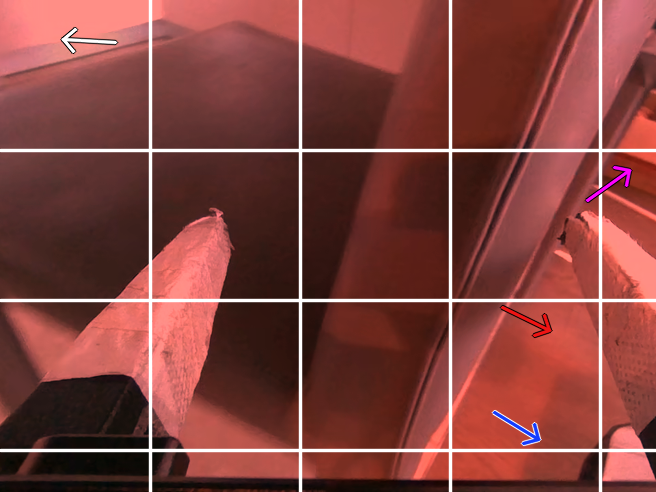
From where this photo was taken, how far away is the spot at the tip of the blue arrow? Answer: The spot at the tip of the blue arrow appears at a camera distance of 76.9 centimetres.
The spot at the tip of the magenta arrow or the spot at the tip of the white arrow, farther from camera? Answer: Comparing the spot at the tip of the magenta arrow with the spot at the tip of the white arrow, the object at greater depth is the spot at the tip of the white arrow.
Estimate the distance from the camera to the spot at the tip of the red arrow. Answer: The spot at the tip of the red arrow sits 96.3 centimetres from the camera.
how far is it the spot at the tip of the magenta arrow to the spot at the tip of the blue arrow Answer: Measured in 3D, the distance from the spot at the tip of the magenta arrow to the spot at the tip of the blue arrow is 97.4 centimetres.
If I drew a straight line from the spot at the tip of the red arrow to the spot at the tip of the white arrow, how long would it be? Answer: The direct distance between the spot at the tip of the red arrow and the spot at the tip of the white arrow works out to 184.0 centimetres.
